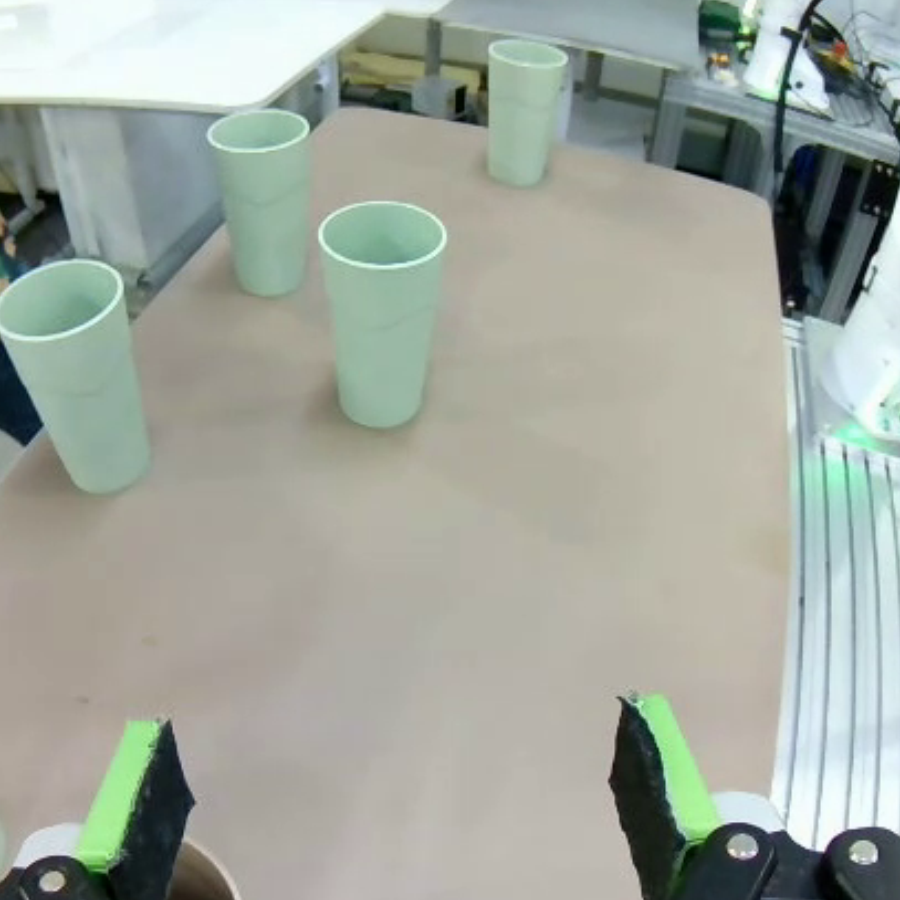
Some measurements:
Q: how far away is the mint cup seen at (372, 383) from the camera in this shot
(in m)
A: 0.594m
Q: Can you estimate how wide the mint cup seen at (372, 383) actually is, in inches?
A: 2.9in
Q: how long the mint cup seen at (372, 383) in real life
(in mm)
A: 174mm
